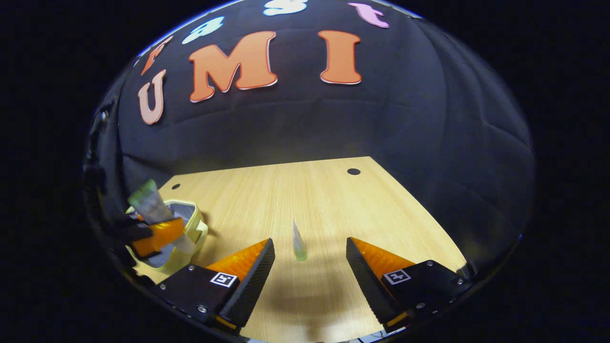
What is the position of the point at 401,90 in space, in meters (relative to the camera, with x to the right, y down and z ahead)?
(0.381, -0.384, 0.420)

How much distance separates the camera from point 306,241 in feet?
0.993

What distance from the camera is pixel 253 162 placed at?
0.614 meters

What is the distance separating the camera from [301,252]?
25.0 cm

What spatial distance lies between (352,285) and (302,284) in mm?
92

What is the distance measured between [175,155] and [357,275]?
2.781 feet

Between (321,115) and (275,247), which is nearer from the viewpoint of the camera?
(275,247)

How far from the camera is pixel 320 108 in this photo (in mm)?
489

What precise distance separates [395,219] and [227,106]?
666 mm

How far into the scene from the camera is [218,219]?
37.1 cm

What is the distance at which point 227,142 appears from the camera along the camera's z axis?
0.545 metres

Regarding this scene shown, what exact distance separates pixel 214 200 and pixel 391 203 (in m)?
0.549

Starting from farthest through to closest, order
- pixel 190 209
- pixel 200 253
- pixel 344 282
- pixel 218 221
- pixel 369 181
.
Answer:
pixel 369 181, pixel 218 221, pixel 190 209, pixel 200 253, pixel 344 282

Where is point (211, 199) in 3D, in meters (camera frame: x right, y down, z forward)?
(-0.322, 0.092, 0.453)

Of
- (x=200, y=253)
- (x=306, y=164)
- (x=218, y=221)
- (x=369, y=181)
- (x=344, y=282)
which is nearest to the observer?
(x=344, y=282)

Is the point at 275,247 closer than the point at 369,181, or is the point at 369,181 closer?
the point at 275,247

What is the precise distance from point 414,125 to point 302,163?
1.768 ft

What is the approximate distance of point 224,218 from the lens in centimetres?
37.5

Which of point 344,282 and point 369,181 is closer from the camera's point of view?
point 344,282

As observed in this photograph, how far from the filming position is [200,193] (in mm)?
485

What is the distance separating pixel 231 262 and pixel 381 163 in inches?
28.08

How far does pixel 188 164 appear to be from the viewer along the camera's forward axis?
58.9 centimetres

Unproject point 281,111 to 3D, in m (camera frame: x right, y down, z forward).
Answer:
(-0.081, -0.256, 0.489)
